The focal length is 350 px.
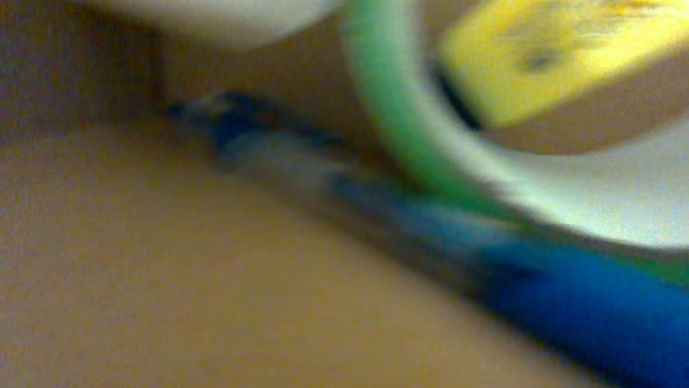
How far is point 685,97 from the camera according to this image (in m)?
0.087

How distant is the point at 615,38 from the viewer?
0.082m

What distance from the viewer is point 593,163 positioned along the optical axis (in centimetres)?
9.8

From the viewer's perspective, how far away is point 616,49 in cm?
8.3

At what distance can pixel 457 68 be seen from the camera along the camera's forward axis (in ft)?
0.302
